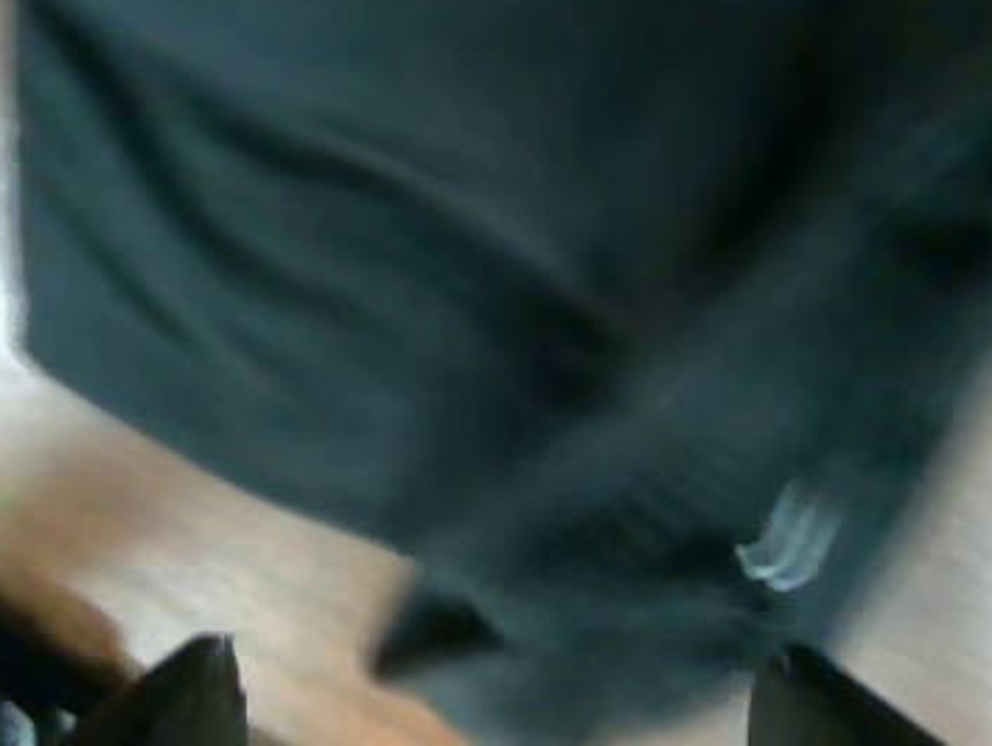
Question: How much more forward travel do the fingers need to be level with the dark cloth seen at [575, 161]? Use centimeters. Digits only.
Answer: 13.1

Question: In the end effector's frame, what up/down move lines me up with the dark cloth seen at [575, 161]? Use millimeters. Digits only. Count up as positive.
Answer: 25

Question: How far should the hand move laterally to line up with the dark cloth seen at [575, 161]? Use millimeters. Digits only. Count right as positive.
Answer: 17

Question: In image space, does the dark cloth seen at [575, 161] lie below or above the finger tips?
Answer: above

